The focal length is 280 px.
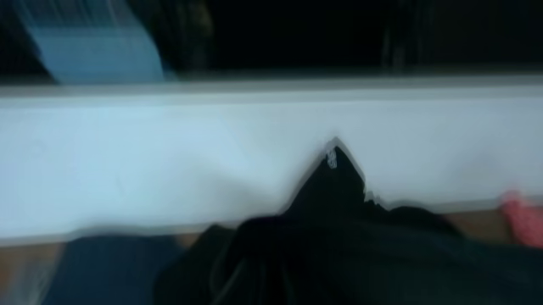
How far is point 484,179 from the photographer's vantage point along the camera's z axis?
2.548 ft

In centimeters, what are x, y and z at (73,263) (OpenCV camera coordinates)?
(-38.0, 20.9, 51.7)

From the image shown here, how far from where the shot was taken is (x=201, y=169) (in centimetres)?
60.8

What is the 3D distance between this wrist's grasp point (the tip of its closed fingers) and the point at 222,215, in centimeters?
65.2

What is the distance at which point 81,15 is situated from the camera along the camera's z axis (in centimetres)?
47.5

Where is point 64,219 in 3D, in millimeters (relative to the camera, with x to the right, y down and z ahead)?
(-502, 159, 652)

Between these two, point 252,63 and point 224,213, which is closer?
point 252,63

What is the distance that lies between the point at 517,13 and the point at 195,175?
2.505ft

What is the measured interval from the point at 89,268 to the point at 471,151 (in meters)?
0.90

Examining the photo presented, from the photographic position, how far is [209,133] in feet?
1.80

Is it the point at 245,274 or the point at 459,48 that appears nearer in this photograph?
the point at 245,274

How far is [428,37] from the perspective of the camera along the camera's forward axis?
1.889 feet

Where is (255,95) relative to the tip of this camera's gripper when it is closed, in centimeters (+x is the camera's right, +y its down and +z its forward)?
(-3.3, -14.2, 42.0)

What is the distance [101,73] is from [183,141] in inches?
8.11

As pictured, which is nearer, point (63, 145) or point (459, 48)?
point (63, 145)

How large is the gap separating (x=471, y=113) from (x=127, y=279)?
79.6 cm

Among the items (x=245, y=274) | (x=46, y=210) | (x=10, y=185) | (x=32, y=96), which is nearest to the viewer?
(x=245, y=274)

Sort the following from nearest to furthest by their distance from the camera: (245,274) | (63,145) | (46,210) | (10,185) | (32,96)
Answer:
(245,274)
(32,96)
(63,145)
(10,185)
(46,210)

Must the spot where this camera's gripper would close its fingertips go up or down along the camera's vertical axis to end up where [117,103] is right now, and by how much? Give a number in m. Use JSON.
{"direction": "up", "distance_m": 0.122}

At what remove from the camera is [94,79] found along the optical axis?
53.5 cm

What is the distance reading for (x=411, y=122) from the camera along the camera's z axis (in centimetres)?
60.5

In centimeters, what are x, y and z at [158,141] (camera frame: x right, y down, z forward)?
(-23.0, -2.3, 54.7)

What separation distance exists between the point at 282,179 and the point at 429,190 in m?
0.43

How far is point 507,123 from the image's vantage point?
0.65m

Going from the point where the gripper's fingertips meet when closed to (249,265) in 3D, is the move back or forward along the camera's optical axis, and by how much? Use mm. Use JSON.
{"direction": "back", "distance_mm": 24}

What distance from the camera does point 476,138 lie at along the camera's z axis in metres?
0.67

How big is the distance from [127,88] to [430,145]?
664mm
